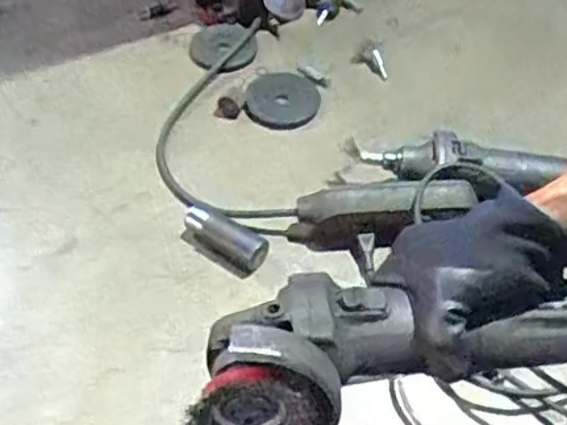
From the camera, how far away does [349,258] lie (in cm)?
75.8

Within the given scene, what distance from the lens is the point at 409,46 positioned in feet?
3.182

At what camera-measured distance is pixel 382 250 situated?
2.471 ft

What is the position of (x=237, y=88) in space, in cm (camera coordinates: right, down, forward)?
(-5.6, -15.2, 91.0)

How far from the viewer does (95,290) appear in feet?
2.397

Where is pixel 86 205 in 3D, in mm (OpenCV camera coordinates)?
(-209, -7, 791)

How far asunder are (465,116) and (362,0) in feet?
0.791

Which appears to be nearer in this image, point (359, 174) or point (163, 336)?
point (163, 336)

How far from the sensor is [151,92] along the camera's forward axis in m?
0.892

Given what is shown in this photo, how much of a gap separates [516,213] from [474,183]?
0.326m

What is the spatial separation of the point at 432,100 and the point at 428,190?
22.8 cm

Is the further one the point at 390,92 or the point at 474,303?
the point at 390,92

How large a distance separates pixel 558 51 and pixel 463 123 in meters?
0.199

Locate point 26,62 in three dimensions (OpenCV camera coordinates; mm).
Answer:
(-339, -199, 998)

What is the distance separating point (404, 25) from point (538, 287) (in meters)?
0.624

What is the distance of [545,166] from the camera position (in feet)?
2.579

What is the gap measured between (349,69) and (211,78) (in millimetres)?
177

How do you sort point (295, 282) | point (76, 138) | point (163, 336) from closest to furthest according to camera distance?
point (295, 282), point (163, 336), point (76, 138)

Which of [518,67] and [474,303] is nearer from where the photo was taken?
[474,303]

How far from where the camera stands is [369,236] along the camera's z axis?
2.460 feet

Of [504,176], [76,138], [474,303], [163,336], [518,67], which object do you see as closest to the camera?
[474,303]

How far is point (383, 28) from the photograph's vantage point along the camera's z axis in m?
0.982

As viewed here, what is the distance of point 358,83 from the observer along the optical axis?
0.937m
